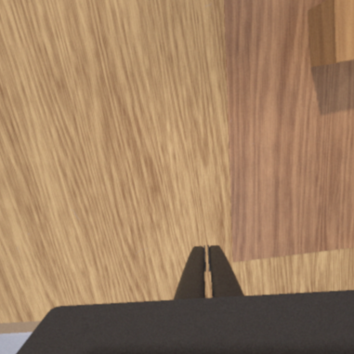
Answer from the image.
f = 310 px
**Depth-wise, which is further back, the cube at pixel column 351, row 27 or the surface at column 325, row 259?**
the surface at column 325, row 259

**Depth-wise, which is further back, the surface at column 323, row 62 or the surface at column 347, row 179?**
the surface at column 347, row 179

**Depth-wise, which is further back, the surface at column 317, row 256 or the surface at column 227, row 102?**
the surface at column 317, row 256

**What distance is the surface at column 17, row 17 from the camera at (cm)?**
about 21.8 cm

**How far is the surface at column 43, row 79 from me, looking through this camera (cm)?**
about 22.8 cm

